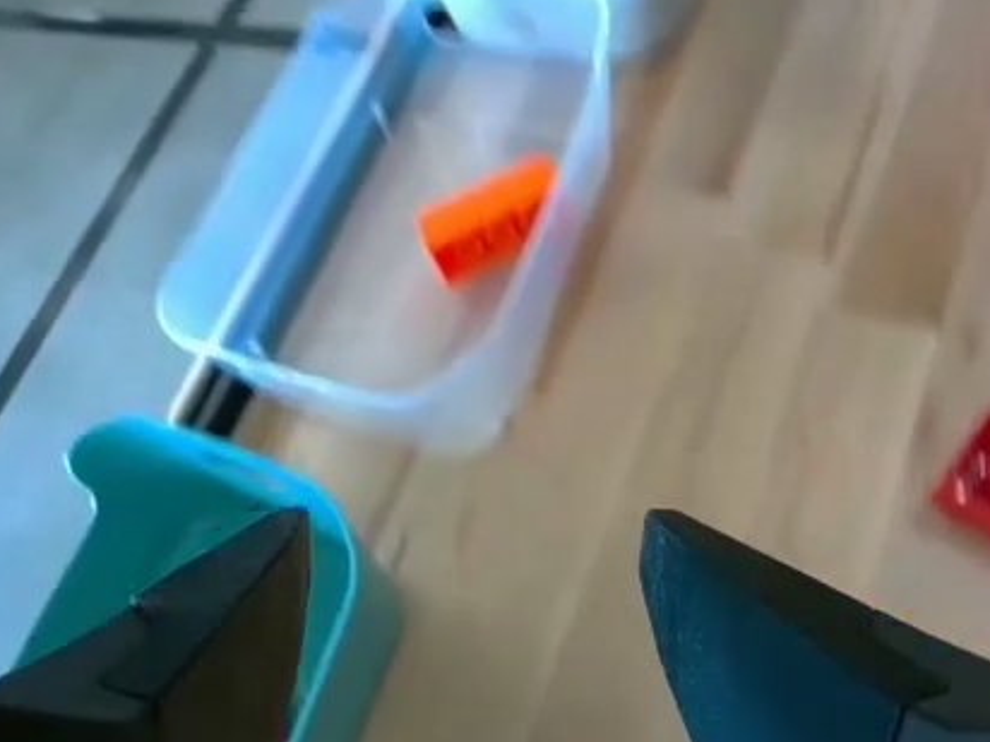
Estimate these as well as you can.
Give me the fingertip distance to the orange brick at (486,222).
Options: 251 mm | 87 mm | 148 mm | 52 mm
251 mm
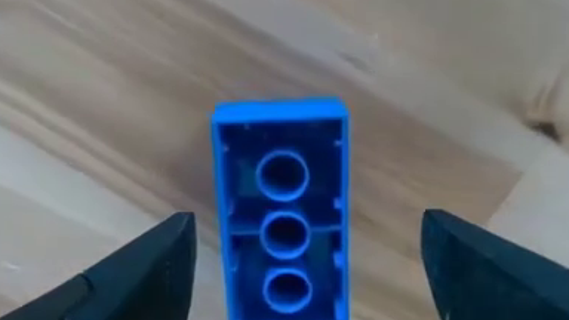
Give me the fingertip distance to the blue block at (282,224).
18 mm.
